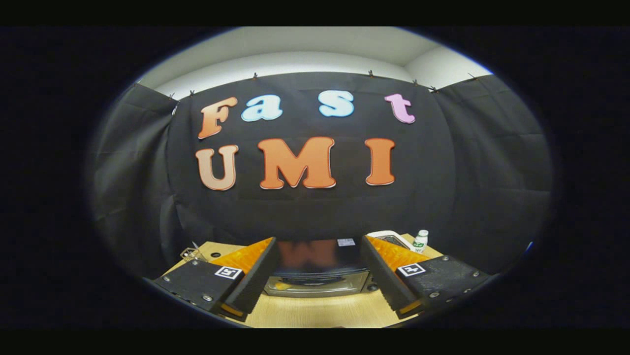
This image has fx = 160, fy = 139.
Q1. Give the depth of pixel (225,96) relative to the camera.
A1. roughly 0.882 metres

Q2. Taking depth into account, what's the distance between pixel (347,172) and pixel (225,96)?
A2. roughly 1.098 metres

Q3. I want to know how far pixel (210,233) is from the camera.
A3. roughly 0.928 metres

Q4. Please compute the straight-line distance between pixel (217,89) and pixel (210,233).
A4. roughly 1.281 metres

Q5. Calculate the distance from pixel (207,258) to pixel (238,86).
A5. roughly 1.361 metres

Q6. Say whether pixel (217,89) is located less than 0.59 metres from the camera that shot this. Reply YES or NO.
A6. NO

